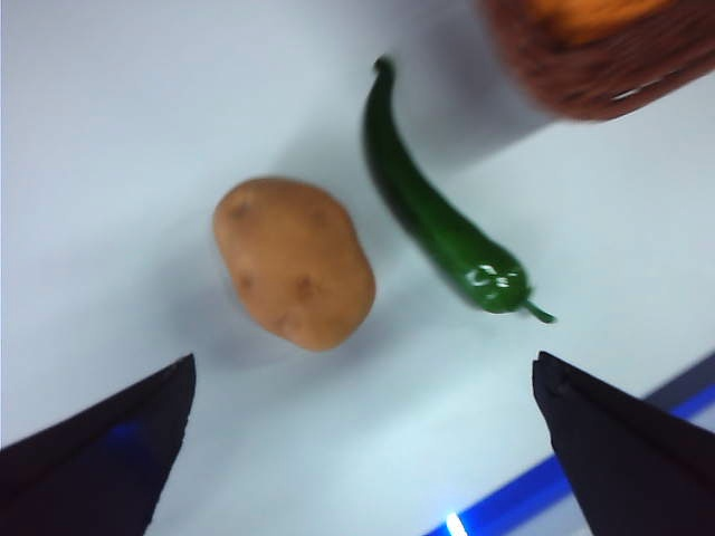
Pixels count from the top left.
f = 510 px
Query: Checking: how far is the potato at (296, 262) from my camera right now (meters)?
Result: About 0.218 m
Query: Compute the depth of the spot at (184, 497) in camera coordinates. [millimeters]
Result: About 268 mm
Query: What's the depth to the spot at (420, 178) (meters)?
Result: About 0.271 m
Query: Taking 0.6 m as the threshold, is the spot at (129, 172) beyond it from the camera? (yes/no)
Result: No
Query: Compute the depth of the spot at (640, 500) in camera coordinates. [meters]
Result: About 0.091 m
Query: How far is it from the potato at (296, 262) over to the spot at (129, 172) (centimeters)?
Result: About 14.4 cm
